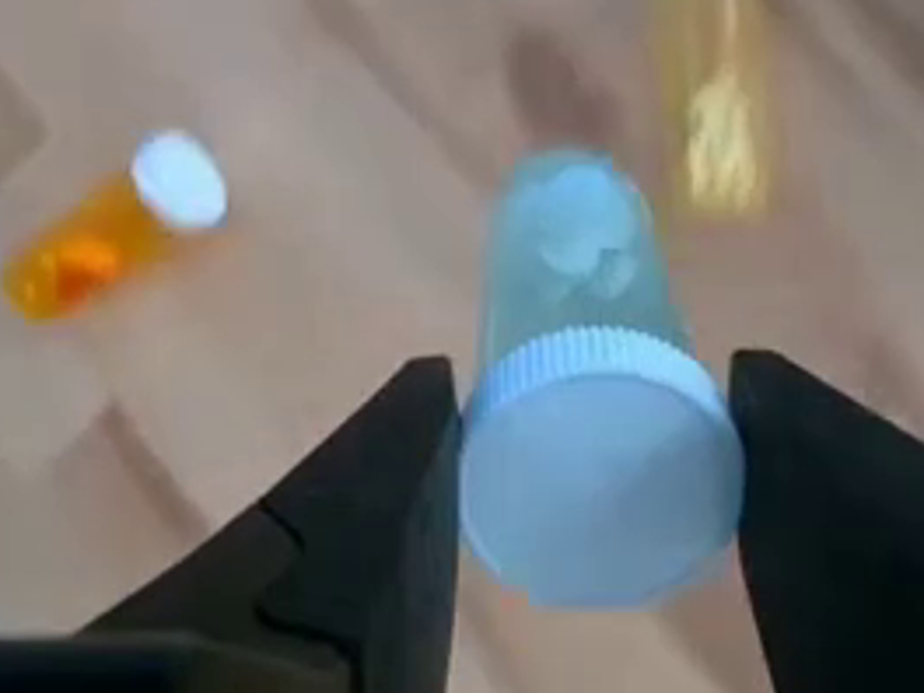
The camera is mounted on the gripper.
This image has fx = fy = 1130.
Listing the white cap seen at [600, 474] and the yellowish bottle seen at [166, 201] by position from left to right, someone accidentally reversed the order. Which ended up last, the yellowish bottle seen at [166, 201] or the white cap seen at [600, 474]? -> the yellowish bottle
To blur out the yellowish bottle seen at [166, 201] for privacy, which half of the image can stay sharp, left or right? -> right
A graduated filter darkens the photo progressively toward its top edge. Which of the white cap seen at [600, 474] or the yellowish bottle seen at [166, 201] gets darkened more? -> the yellowish bottle
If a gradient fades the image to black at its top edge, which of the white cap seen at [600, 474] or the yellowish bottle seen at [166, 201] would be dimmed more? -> the yellowish bottle
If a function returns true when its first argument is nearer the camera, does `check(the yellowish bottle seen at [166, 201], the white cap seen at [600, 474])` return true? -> no
